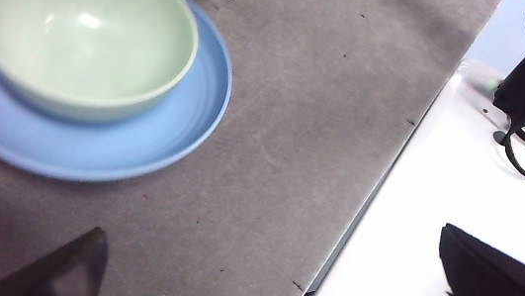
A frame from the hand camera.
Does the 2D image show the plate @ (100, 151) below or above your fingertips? The plate @ (100, 151) appears above the fingertips in the 2D image.
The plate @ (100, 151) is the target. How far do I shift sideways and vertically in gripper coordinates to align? The in-plane displacement from the gripper axis to the plate @ (100, 151) amounts to 5.4 inches left and 2.7 inches down.
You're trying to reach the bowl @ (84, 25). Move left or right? To line up with the bowl @ (84, 25), the gripper must shift left.
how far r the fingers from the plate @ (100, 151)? The straight-line distance between the gripper tips and the plate @ (100, 151) is 10.5 inches.
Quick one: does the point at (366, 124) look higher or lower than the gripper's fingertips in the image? In the image, the point at (366, 124) appears higher than the gripper's fingertips.
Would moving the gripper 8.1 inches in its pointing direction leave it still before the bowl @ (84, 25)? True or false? True.
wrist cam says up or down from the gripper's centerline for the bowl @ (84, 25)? For pointing at the bowl @ (84, 25), the required shift in the wrist image is up.
